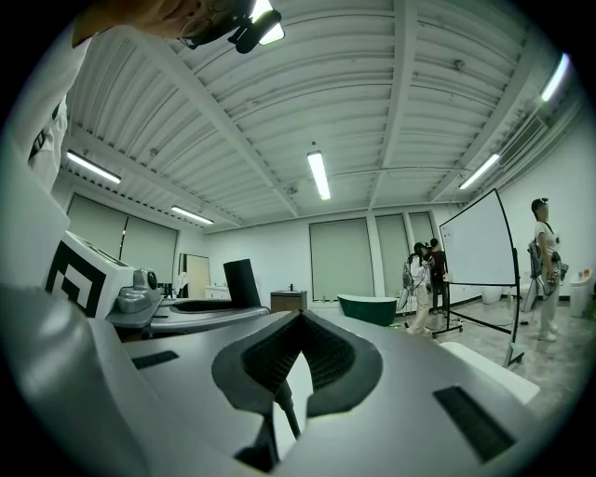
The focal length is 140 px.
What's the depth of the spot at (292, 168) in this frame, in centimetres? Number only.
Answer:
382
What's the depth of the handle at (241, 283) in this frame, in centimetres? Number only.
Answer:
17
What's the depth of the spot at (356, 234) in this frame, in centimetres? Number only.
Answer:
538
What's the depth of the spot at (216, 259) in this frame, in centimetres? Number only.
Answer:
621
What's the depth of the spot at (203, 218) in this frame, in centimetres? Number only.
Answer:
530
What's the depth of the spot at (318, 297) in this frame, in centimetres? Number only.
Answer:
504
